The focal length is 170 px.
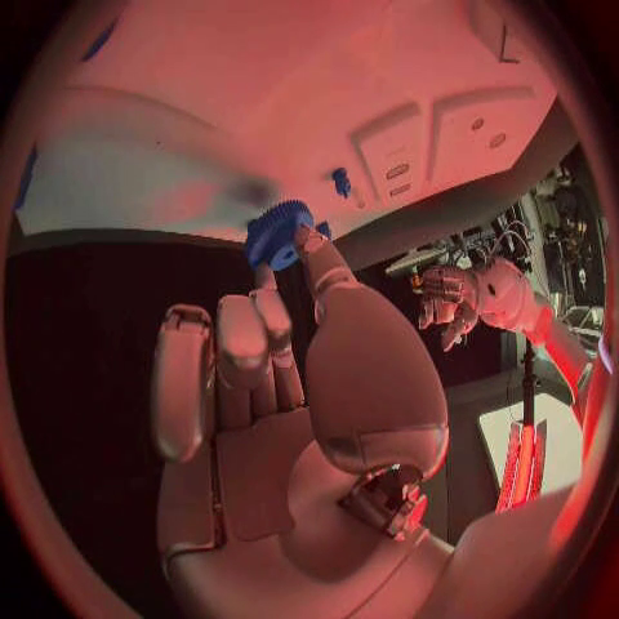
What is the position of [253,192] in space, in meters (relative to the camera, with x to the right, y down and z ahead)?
(-0.045, -0.080, 0.131)

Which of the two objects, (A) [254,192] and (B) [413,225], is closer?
(A) [254,192]

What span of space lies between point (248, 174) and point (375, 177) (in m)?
0.113

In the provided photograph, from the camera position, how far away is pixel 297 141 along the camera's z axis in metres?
0.094

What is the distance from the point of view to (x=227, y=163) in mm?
93

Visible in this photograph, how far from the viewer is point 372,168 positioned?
123mm

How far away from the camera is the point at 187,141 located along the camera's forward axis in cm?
6.6

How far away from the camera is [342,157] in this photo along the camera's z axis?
11.8 cm

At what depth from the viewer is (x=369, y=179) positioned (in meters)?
0.150

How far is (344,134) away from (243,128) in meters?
0.069

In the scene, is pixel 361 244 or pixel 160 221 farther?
pixel 361 244

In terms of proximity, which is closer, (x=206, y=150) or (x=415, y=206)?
(x=206, y=150)

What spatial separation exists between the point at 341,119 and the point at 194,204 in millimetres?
122

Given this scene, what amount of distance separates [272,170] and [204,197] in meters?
0.058

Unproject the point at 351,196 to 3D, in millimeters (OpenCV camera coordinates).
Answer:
(52, -102, 176)

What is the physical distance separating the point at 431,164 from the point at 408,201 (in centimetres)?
8.4

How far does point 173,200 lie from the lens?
9.9cm

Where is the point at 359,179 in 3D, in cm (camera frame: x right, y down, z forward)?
(5.3, -10.3, 14.8)

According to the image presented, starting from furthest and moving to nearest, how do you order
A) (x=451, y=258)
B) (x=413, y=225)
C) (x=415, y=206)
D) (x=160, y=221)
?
(x=451, y=258)
(x=413, y=225)
(x=415, y=206)
(x=160, y=221)

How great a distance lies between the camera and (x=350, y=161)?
0.123 m

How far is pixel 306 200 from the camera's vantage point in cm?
16.4

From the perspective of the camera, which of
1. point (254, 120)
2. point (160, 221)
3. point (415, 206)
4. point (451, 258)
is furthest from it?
point (451, 258)

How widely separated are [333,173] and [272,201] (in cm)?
6.1
